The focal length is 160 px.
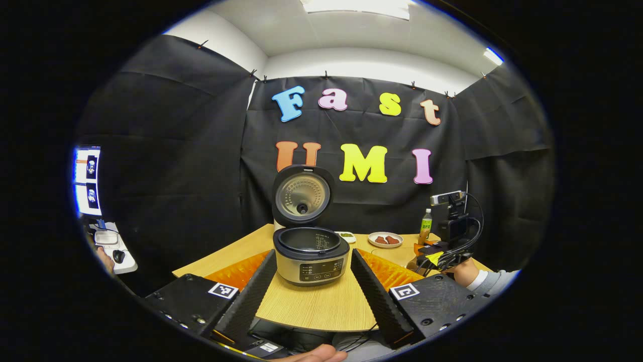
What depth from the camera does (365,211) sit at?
107.3 cm

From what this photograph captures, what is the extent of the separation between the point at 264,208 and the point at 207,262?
0.687 metres

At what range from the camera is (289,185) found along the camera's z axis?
0.499m

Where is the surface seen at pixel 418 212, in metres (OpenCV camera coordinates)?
(0.713, 0.244, 1.014)

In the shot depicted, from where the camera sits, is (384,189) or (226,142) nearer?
(226,142)

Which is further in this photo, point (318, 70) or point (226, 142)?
point (318, 70)

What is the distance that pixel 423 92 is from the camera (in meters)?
0.990

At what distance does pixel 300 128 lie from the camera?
3.540 ft

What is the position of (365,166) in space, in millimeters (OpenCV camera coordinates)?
(300, -137, 1085)

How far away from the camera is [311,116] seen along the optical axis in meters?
1.073

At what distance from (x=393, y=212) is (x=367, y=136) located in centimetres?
65.2

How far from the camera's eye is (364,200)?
1076mm

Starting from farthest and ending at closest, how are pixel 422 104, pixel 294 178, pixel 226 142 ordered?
1. pixel 422 104
2. pixel 226 142
3. pixel 294 178

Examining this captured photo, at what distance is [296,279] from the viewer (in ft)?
1.128

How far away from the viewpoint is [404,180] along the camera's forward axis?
1042mm

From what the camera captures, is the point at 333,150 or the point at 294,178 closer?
the point at 294,178

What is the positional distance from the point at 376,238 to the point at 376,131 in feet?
2.723

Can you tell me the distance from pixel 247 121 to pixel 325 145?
631 millimetres

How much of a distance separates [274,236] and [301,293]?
0.214 meters

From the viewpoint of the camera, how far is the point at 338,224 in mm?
1070

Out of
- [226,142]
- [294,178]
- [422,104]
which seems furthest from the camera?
[422,104]

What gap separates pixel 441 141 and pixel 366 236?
1.007 metres

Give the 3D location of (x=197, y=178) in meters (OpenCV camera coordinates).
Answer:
(-0.709, -0.037, 0.699)
